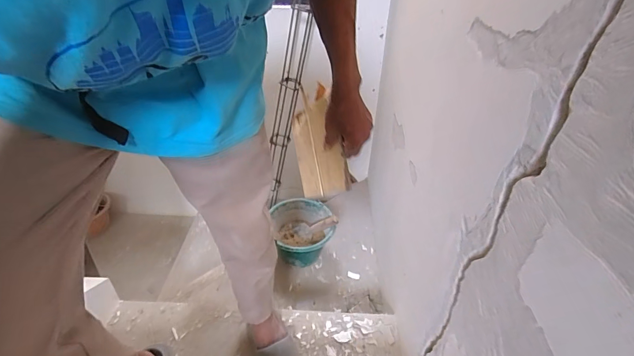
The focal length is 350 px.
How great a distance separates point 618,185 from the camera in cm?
27.8

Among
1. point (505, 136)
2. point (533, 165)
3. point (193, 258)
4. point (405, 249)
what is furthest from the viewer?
point (193, 258)

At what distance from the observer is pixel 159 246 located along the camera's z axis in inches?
76.35

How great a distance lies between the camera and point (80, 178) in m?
0.39

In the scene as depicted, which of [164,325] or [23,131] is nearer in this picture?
[23,131]

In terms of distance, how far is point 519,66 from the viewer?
0.43 metres

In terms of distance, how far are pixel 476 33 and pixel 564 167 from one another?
31.0 cm

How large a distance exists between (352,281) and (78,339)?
1.03m

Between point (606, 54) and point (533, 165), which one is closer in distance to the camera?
point (606, 54)

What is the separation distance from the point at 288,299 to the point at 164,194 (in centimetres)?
120.9

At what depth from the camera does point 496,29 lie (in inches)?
19.26

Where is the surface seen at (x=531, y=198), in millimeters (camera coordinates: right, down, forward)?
(241, 23, 393)

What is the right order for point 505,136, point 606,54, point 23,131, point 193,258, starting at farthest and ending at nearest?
point 193,258
point 505,136
point 23,131
point 606,54

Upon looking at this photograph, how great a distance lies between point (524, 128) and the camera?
16.28 inches

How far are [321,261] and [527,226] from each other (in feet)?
3.52

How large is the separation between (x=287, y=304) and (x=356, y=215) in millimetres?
549

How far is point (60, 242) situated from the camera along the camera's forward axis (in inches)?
14.77

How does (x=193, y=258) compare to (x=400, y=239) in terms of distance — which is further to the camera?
(x=193, y=258)

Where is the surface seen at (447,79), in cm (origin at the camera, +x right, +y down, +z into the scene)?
(25.3, -19.1, 67.4)

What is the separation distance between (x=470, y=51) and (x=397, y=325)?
2.520 ft

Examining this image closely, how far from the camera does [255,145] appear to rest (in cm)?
57.0

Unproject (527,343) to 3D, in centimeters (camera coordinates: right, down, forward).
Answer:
(23.2, 18.3, 38.7)

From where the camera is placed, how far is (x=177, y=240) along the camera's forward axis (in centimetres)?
198.1
